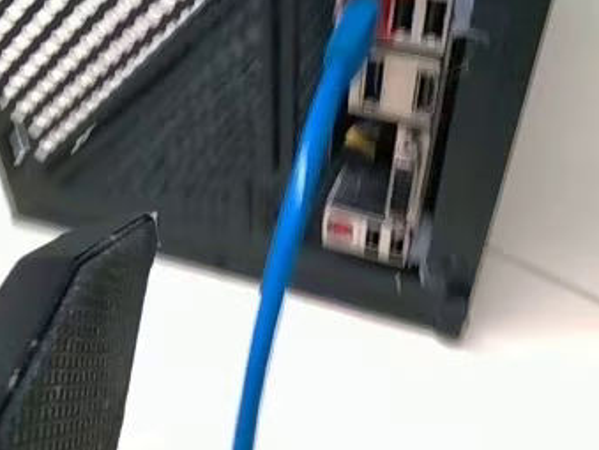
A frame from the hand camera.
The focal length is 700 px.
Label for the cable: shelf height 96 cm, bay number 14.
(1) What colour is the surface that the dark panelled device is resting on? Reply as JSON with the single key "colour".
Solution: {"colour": "white"}
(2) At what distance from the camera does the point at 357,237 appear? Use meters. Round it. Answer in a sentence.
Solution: It's about 0.24m away.
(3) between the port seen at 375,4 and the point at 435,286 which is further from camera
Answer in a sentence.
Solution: The point at 435,286, it's more distant.
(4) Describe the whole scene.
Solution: A blue cable stretches across the middle of the view, in front of a dark device with a column of ports and a patch of light, slotted grille. A dark, textured gripper finger comes in at the lower left. The surface and background around the device are white, and the photo is somewhat blurry.
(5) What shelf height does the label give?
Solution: 96 cm
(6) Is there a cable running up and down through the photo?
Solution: Yes, a cable runs from the top of the photo to the bottom.
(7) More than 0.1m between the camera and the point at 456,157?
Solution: yes
